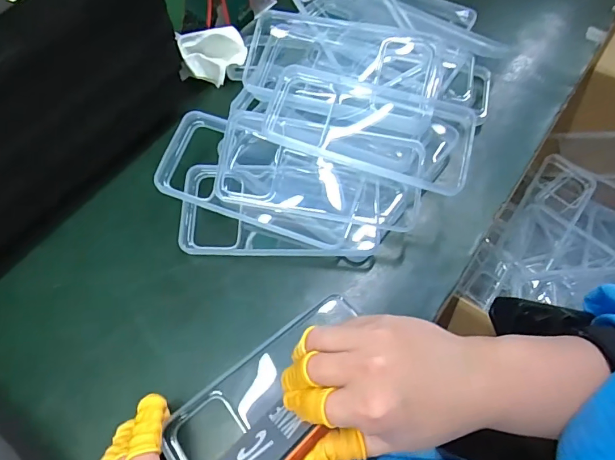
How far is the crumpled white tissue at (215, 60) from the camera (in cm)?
44.8
